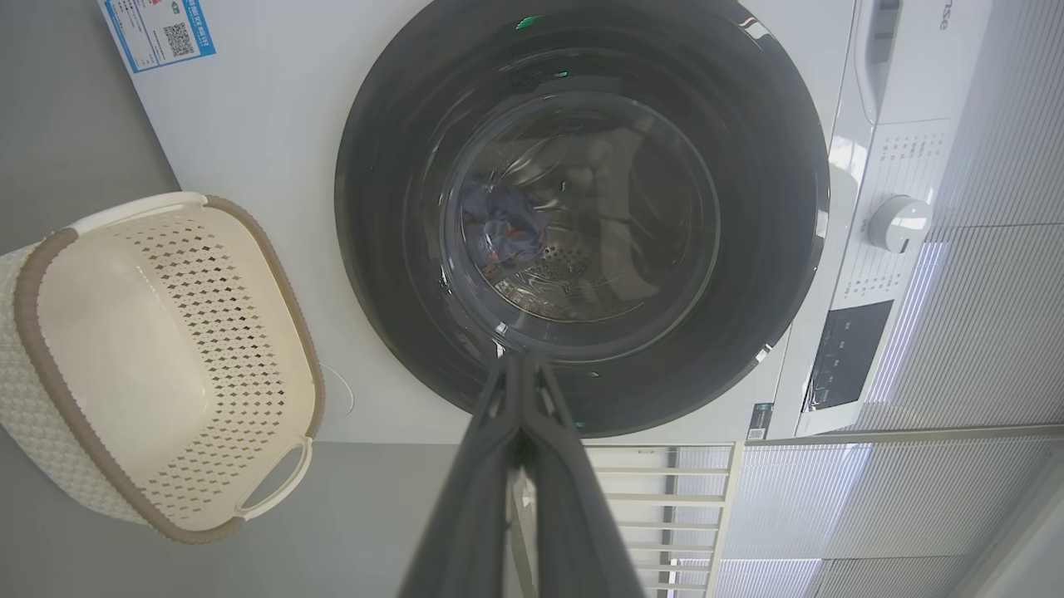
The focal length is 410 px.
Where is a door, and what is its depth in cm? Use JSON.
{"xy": [772, 149], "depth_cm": 33.6}
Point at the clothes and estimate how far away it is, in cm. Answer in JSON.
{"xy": [504, 237], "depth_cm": 50.7}
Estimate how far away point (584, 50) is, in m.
0.328
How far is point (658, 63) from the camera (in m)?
0.323
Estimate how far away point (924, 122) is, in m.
0.341
